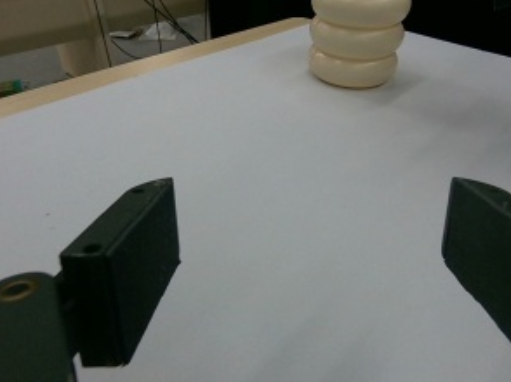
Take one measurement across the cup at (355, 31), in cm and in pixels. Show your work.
True span ≈ 10.0 cm
Edge pixels: (309, 29), (403, 35)
Span in pixels = √((403 − 309)² + (35 − 29)²) = 94 px
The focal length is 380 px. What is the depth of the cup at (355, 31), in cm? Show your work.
Distance from the camera = focal length × true span ÷ span in pixels = 380 × 10.0 ÷ 94 = 40.4 cm
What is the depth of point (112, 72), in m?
0.477
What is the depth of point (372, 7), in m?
0.365
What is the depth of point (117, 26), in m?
1.603
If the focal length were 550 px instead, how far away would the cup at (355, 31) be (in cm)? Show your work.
Distance from the camera = focal length × true span ÷ span in pixels = 550 × 10.0 ÷ 94 = 58.5 cm
